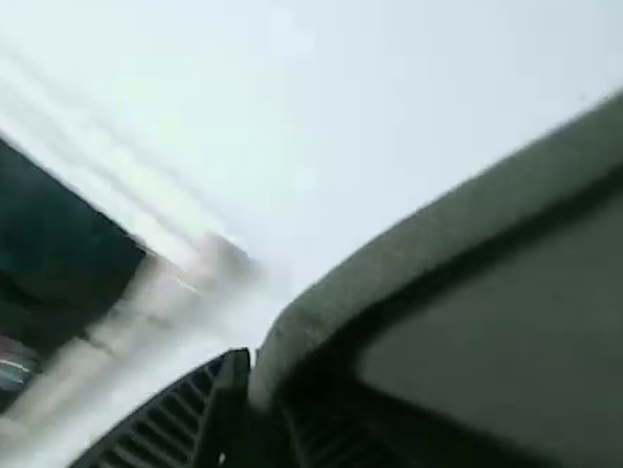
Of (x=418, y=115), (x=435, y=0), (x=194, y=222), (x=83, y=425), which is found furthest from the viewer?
(x=83, y=425)

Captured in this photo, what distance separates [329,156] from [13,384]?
0.483 meters

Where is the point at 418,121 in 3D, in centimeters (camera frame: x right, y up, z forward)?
(8.8, 9.2, 53.0)

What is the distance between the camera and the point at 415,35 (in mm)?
490

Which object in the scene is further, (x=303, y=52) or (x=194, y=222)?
(x=194, y=222)

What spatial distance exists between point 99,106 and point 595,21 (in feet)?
1.293

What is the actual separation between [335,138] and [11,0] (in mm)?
270

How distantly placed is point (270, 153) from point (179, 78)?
0.319 ft

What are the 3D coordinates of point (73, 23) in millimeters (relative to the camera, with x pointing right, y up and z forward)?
(-181, 160, 487)

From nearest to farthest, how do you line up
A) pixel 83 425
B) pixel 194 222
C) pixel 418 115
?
pixel 418 115
pixel 194 222
pixel 83 425

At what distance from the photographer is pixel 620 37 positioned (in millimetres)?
507

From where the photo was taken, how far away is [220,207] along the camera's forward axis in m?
0.576

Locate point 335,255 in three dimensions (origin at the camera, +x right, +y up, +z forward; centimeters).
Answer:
(2.3, -2.0, 60.3)

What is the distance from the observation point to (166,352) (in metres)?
0.659

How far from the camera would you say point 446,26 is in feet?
1.598

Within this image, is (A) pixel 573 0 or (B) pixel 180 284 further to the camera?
(B) pixel 180 284

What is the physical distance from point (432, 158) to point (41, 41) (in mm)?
328

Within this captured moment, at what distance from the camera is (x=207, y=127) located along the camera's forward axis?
532mm

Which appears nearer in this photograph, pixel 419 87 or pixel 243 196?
pixel 419 87

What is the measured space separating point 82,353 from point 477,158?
47.5 cm

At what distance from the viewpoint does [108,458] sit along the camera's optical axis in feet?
0.311

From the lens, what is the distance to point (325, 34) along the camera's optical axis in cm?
48.9

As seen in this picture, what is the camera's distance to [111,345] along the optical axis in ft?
2.283
